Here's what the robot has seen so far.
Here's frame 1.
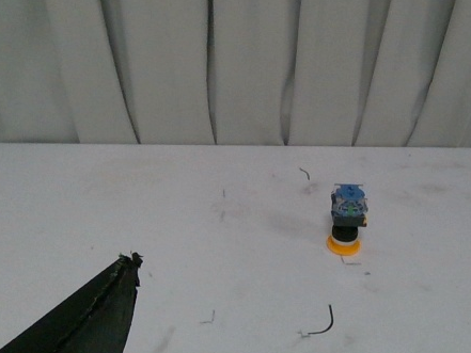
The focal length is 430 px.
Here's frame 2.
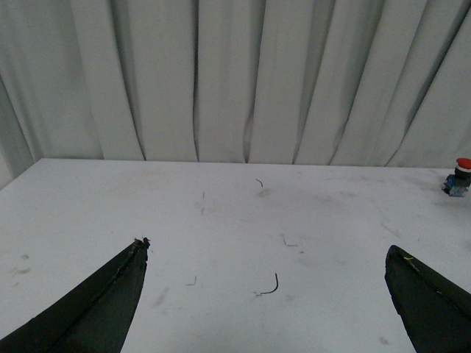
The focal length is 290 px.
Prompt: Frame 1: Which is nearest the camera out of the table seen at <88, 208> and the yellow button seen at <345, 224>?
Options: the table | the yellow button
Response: the yellow button

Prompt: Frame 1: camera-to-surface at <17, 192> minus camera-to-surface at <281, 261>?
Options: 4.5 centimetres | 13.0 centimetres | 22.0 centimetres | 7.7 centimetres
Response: 13.0 centimetres

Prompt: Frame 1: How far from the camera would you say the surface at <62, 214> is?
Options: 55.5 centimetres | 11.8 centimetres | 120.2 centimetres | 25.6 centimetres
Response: 55.5 centimetres

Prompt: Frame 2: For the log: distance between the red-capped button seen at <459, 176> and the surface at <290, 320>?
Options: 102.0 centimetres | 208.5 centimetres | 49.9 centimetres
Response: 49.9 centimetres

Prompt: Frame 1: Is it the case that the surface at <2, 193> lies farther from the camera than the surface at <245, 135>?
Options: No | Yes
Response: No

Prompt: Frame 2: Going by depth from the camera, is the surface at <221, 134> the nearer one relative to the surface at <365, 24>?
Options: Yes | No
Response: No

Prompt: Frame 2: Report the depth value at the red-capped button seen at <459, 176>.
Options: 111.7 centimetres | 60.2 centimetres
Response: 60.2 centimetres

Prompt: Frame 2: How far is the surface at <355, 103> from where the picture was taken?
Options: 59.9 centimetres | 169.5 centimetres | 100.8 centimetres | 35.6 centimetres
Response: 59.9 centimetres

